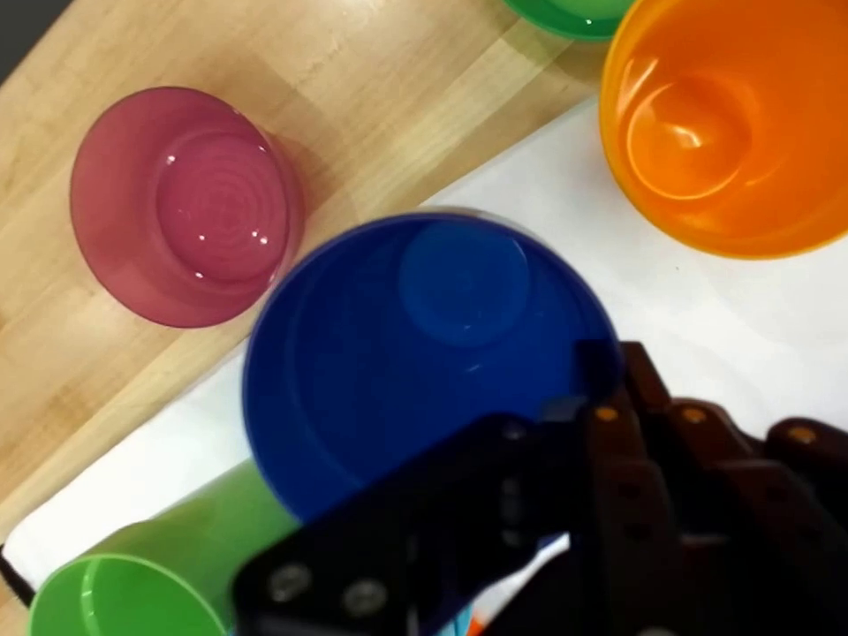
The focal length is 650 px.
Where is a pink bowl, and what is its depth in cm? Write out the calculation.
Location: (185, 191)
Opposite edges: (109, 290), (251, 123)
Size in the image = √((251 − 109)² + (290 − 123)²) = 219 px
Real size ≈ 11.6 cm
Distance = focal length × real size / size in the image = 650 × 11.6 / 219 = 34.4 cm
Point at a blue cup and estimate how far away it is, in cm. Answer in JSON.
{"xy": [425, 321], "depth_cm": 21.1}
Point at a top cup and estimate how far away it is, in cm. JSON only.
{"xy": [770, 95], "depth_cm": 29.6}
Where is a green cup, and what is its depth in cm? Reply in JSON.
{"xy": [147, 584], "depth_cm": 30.0}
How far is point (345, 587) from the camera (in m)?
0.083
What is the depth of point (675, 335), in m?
0.345
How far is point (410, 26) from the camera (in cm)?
33.9
